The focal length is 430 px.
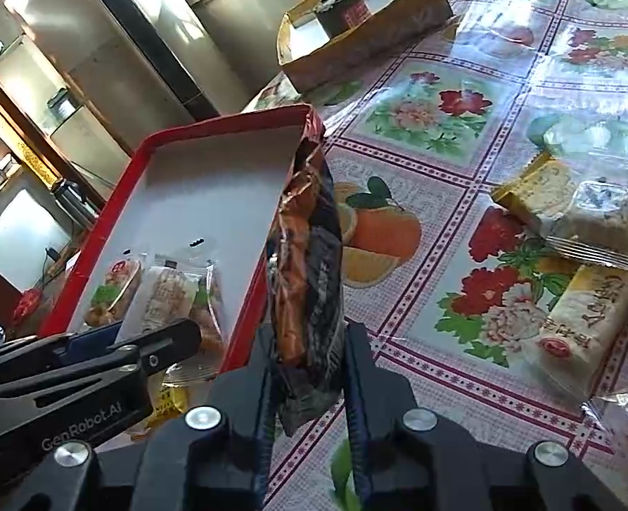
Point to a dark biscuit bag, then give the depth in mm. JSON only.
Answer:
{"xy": [309, 272], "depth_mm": 97}

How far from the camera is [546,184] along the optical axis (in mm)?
222

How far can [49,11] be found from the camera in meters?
1.536

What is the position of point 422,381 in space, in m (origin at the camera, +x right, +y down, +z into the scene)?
(0.055, 0.065, 0.211)

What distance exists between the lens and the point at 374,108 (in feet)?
1.116

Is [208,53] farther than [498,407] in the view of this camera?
Yes

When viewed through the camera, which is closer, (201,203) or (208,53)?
(201,203)

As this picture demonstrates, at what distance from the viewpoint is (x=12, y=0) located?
1.383 metres

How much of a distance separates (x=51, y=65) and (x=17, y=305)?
1.193 metres

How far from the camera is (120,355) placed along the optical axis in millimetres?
158

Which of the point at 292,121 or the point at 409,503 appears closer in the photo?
the point at 409,503

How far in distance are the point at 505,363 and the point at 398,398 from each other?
0.132 metres

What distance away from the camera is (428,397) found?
0.203m

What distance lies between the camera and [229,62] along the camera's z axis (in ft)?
6.550

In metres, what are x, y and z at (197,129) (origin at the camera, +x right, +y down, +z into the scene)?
(-0.110, -0.118, 0.384)

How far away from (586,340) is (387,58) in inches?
12.56

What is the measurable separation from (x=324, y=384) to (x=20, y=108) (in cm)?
215.8

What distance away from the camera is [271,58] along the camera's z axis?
1953 mm
